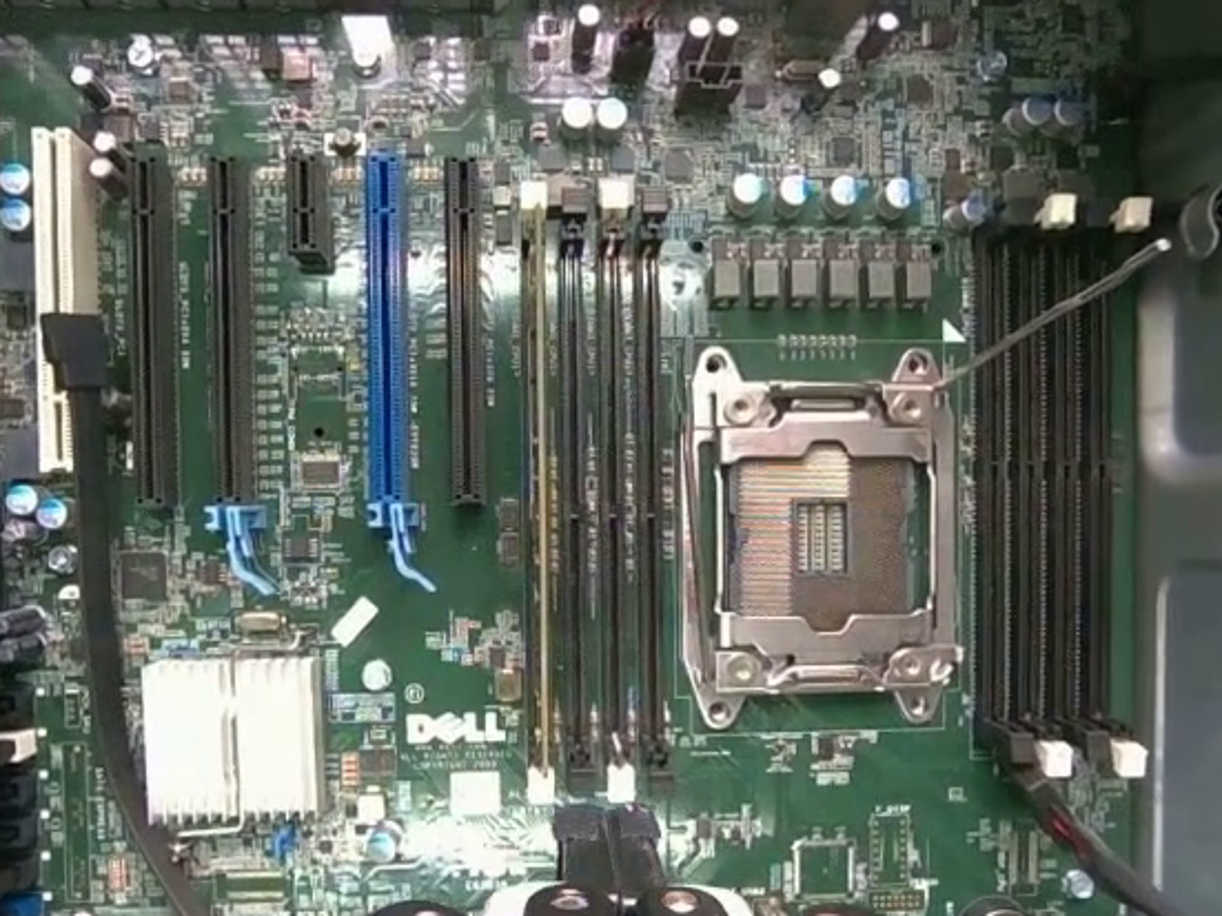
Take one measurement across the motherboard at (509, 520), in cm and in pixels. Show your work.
Actual size ≈ 30.5 cm
Opposite edges: (5, 527), (1132, 512)
Size in pixels = √((1132 - 5)² + (527 - 512)²) = 1127 px
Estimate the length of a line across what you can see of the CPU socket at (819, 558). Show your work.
Actual size ≈ 8.5 cm
Opposite edges: (814, 381), (823, 694)
Size in pixels = √((823 - 814)² + (694 - 381)²) = 313 px
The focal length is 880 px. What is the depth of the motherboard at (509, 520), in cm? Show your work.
Depth = focal length · actual size / size in pixels = 880 · 30.5 / 1127 = 23.8 cm
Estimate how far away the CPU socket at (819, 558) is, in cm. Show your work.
Depth = focal length · actual size / size in pixels = 880 · 8.5 / 313 = 23.9 cm
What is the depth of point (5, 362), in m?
0.230
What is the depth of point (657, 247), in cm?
23.2
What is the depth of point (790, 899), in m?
0.243
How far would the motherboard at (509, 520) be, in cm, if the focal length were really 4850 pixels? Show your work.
Depth = focal length · actual size / size in pixels = 4850 · 30.5 / 1127 = 131.3 cm
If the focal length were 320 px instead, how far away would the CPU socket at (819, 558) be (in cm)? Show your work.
Depth = focal length · actual size / size in pixels = 320 · 8.5 / 313 = 8.7 cm
